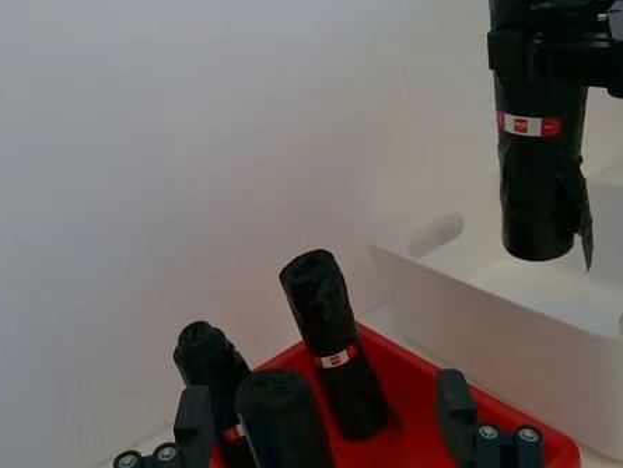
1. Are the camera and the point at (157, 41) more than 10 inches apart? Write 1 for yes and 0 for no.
1
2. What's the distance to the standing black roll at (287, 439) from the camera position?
10.9 inches
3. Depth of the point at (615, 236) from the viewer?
20.2 inches
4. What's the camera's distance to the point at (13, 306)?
17.6 inches
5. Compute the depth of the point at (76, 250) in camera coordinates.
18.3 inches
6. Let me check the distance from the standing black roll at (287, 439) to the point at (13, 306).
11.5 inches
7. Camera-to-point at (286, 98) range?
20.9 inches
